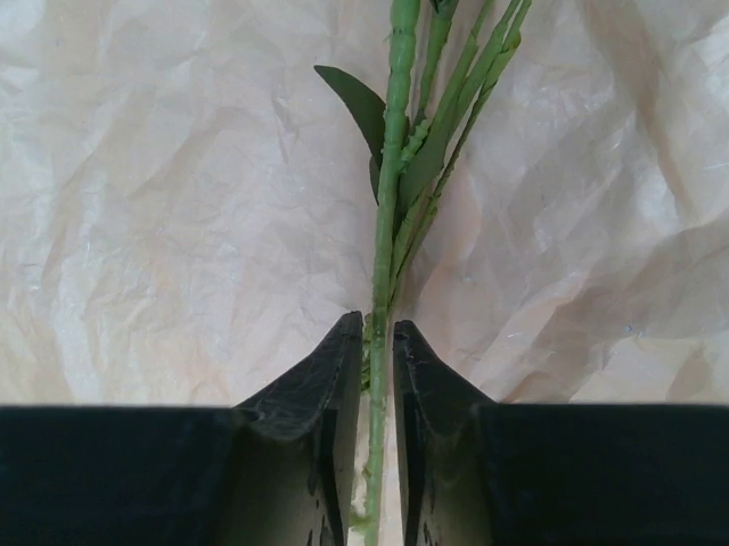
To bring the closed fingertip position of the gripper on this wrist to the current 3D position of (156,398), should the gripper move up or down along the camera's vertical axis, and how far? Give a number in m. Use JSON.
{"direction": "down", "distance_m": 0.034}

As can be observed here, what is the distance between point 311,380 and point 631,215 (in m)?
0.097

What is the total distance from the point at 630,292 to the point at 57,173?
194 mm

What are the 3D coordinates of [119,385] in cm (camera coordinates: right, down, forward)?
(-10.2, 4.7, 20.8)

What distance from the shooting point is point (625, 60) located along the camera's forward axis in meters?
0.117

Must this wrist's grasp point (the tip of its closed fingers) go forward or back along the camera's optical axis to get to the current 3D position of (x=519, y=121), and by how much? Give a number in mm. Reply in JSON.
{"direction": "back", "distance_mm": 19}

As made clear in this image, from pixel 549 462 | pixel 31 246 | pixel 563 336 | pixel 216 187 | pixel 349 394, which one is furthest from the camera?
pixel 31 246

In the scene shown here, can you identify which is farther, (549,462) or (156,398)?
(156,398)

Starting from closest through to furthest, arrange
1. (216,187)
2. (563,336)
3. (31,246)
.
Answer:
(563,336) → (216,187) → (31,246)

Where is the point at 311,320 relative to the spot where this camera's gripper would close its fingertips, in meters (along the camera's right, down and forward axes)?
(-0.022, -0.001, 0.024)

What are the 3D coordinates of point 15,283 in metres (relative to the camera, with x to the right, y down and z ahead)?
(-0.137, 0.004, 0.198)

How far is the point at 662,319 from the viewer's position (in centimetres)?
12.9

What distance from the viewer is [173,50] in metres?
0.155

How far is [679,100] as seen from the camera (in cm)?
11.5

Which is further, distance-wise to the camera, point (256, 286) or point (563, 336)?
point (256, 286)

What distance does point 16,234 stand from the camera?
190 mm

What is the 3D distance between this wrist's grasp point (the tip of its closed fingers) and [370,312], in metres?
0.010

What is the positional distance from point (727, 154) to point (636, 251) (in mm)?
32

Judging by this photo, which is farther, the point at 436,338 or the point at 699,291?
the point at 436,338

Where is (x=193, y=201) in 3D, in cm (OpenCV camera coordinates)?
(-5.9, -2.4, 17.2)

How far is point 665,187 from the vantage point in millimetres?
124

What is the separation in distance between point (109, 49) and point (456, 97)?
0.372 ft

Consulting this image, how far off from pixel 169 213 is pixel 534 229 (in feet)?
0.403

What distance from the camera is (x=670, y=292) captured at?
0.421 feet

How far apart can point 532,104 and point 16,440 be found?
0.129 meters

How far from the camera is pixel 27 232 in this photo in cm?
18.9

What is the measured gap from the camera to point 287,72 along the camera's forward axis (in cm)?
14.8
